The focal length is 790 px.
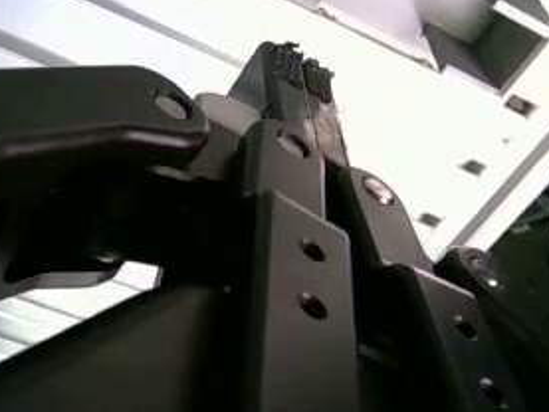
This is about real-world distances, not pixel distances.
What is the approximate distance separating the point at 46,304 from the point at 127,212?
38.1 cm

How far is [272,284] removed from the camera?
9.1 cm

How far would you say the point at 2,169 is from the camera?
0.092m

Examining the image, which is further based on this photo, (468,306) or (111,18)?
(111,18)

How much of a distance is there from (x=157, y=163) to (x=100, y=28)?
267 millimetres

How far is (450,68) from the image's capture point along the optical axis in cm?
33.6

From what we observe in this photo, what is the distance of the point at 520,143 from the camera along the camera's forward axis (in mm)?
414

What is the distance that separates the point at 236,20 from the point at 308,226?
0.897 feet

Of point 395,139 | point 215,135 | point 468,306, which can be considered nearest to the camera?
point 468,306

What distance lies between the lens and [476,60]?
360 millimetres

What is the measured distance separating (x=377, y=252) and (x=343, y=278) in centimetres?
2.0

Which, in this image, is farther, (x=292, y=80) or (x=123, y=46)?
(x=123, y=46)

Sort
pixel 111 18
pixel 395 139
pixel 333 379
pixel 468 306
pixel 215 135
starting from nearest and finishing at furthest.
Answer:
pixel 333 379, pixel 468 306, pixel 215 135, pixel 111 18, pixel 395 139

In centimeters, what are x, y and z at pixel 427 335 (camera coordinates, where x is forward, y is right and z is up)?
(10.2, 1.9, -1.7)

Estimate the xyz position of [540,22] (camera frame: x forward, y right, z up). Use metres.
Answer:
(0.324, 0.105, 0.073)

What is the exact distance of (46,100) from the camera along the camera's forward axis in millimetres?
103

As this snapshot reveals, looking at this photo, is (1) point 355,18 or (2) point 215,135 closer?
(2) point 215,135

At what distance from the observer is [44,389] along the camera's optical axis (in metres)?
0.071

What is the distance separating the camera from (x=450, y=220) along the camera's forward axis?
444mm

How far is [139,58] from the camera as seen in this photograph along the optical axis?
375 mm

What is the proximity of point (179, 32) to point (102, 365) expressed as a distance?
0.307 metres

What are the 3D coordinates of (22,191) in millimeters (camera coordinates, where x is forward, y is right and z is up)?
(98, -32, 2)

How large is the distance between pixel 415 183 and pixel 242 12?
134mm
